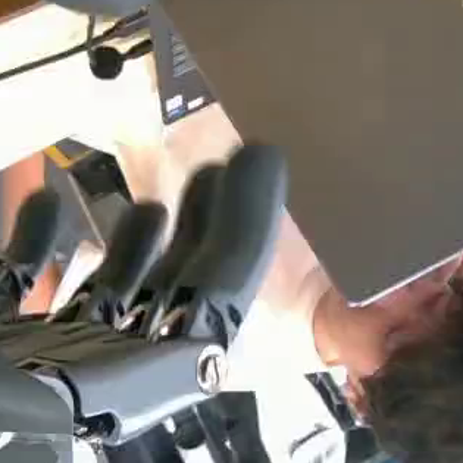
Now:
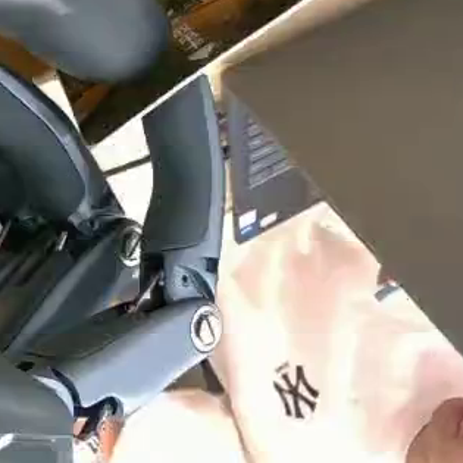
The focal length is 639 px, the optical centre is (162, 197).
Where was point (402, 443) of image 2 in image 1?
[310, 300]
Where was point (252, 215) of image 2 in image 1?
[178, 99]
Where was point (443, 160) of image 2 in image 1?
[337, 83]
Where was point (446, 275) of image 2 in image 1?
[321, 193]
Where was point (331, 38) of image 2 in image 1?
out of view
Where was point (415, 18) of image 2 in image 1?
out of view
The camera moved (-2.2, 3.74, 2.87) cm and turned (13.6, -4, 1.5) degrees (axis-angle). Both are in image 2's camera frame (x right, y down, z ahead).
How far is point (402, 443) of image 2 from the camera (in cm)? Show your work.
Match in image 1: (310, 300)
Lens distortion: small
Without the rotation = (310, 300) rotated by (-13.6, 4, -1.5) degrees = (375, 464)
Disparity in x = 375 - 402 = -27 px
Pixels from centre = 375 - 162 = 213 px
Depth = (focal length · move right - pixels from centre · move ahead) / disparity = (639 · (-2.2) - 213 · 2.87) / (-27) = (-1405.8 - 611.31) / (-27) = -2017.11 / (-27) = 74.7 cm
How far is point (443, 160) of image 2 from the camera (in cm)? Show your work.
Match in image 1: (337, 83)
Lens distortion: small
Without the rotation = (337, 83) rotated by (-13.6, 4, -1.5) degrees = (382, 230)
Disparity in y = 230 - 160 = 70 px
Pixels from centre = 230 - 197 = 33 px
Depth = (focal length · move down - pixels from centre · move ahead) / disparity = (639 · 3.74 - 33 · 2.87) / 70 = (2389.86 - 94.71) / 70 = 2295.15 / 70 = 32.8 cm
